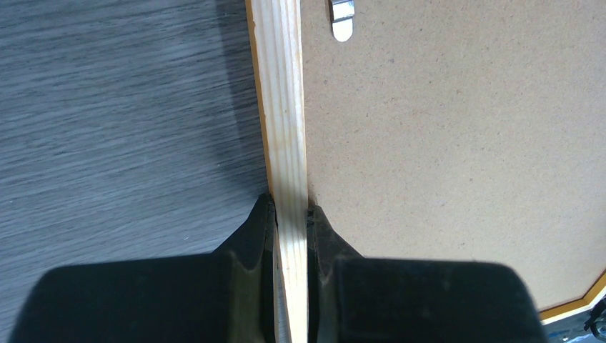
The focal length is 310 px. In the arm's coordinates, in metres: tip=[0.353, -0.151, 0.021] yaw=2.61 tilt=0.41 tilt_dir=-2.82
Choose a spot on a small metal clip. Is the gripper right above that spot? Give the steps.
Small metal clip: at (346, 31)
Spot straight below the gripper: (292, 202)
Offset right in the image ≈ 0.020 m
Offset up in the image ≈ 0.078 m
Image right, in the arm's axes = (cos(yaw), sin(yaw)) = (cos(2.61), sin(2.61)) = (-0.862, 0.507)
Image up, in the arm's axes = (-sin(yaw), cos(yaw)) = (-0.507, -0.862)
Move = offset right × image right + offset up × image up = 0.020 × (-0.862, 0.507) + 0.078 × (-0.507, -0.862) = (-0.057, -0.057) m
New position = tip + move = (0.353, -0.151) + (-0.057, -0.057) = (0.296, -0.208) m
Distance to move = √((-0.057)² + (-0.057)²) = 0.081 m
Lined up (within 0.02 m)? 0.081 ≥ 0.02, so no
